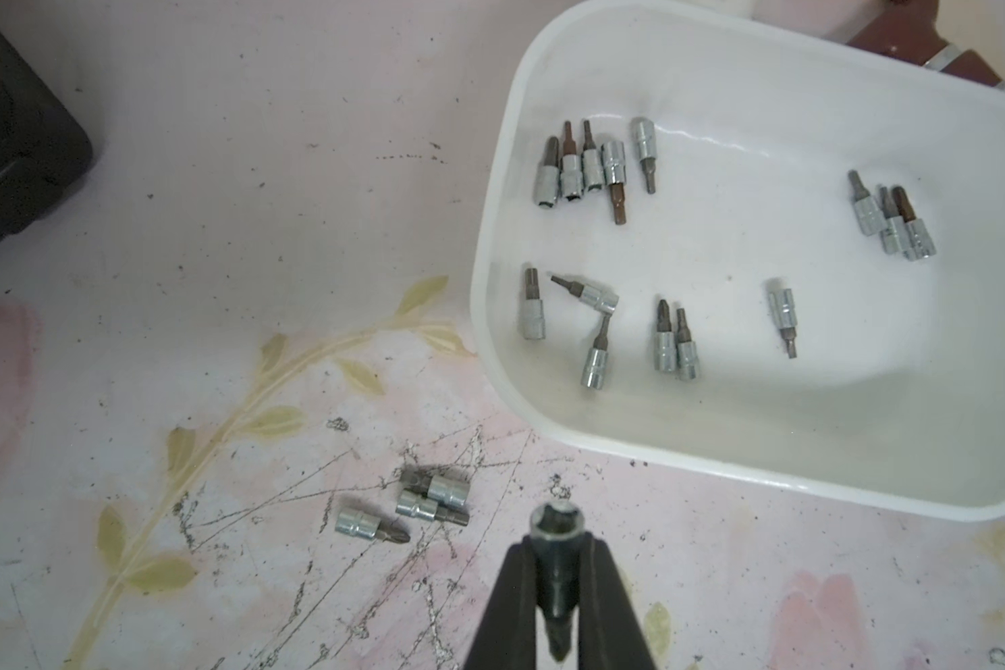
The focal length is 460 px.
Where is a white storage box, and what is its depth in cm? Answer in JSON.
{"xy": [917, 413], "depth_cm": 23.4}
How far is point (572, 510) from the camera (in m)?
0.097
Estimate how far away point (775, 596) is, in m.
0.232
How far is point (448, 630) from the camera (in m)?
0.217
